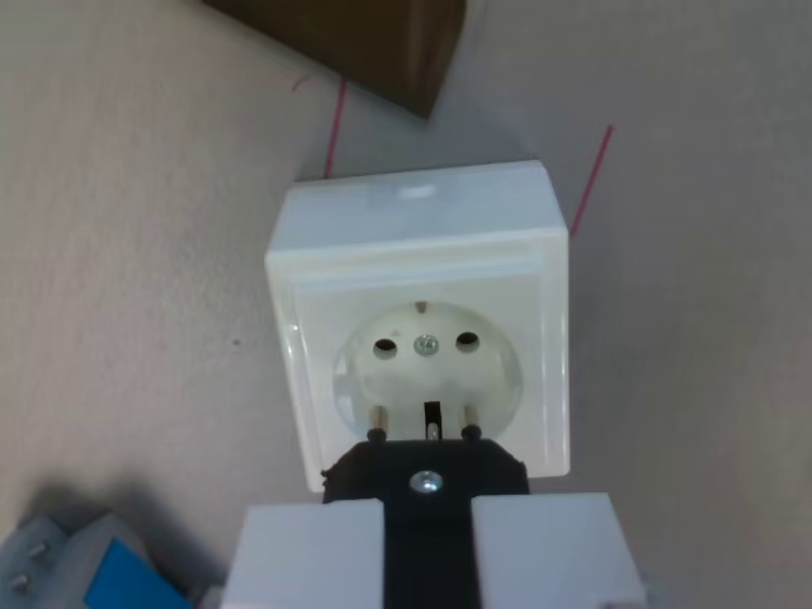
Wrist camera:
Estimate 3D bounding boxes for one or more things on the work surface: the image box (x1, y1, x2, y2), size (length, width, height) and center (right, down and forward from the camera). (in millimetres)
white power socket: [265, 161, 570, 492], [59, 58, 52], [5, 2, 182] mm

